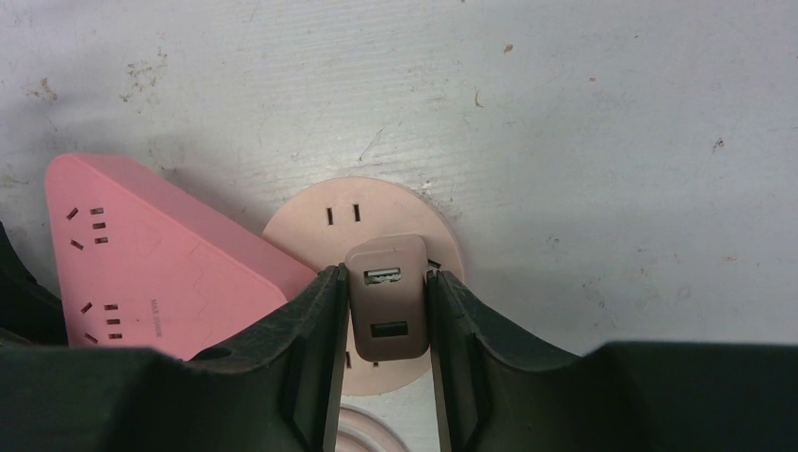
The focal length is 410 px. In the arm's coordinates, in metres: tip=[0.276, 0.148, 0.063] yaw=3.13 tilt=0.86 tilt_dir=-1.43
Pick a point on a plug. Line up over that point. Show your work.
Plug: pixel (386, 315)
Spot straight below the gripper: (387, 275)
Error right in the image: about 0.003 m
Error up in the image: about -0.011 m
Image right, in the arm's axes = (cos(yaw), sin(yaw)) = (cos(3.13), sin(3.13)) = (-1.000, 0.012)
Image up, in the arm's axes = (-sin(yaw), cos(yaw)) = (-0.012, -1.000)
Move = error right * image right + error up * image up = 0.003 * (-1.000, 0.012) + (-0.011) * (-0.012, -1.000) = (-0.003, 0.011) m
Goal = tip + move = (0.276, 0.148) + (-0.003, 0.011) = (0.273, 0.159) m
Distance to move = sqrt((-0.003)^2 + 0.011^2) = 0.011 m
Lined up already (within 0.02 m)? 0.011 < 0.02, so yes
